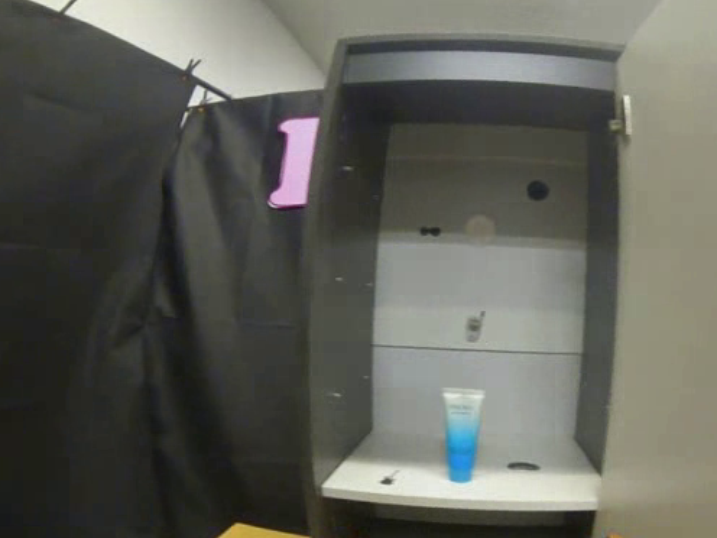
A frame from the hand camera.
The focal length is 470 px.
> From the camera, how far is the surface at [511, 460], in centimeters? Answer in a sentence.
From where the picture was taken, the surface at [511, 460] is about 56.2 centimeters away.
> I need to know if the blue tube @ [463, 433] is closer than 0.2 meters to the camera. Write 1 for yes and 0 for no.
0
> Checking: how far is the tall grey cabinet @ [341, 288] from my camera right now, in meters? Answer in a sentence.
From the viewpoint of this photo, the tall grey cabinet @ [341, 288] is 0.615 meters away.
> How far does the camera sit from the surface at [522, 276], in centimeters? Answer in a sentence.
Measured from the camera, the surface at [522, 276] is 72.2 centimeters away.
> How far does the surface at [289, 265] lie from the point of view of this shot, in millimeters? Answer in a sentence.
The estimated depth of the surface at [289, 265] from the camera is 1136 millimeters.
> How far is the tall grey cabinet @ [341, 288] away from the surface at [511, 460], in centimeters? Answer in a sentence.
The vector from the tall grey cabinet @ [341, 288] to the surface at [511, 460] has a length of 34.8 centimeters.
